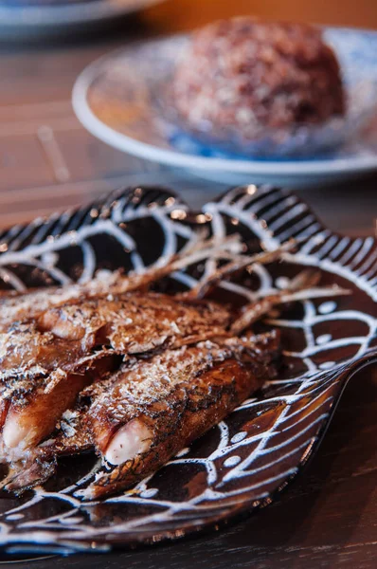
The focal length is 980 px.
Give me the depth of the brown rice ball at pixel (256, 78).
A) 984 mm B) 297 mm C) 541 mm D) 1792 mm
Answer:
C) 541 mm
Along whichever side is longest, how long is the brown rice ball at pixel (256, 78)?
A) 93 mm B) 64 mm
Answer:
A) 93 mm
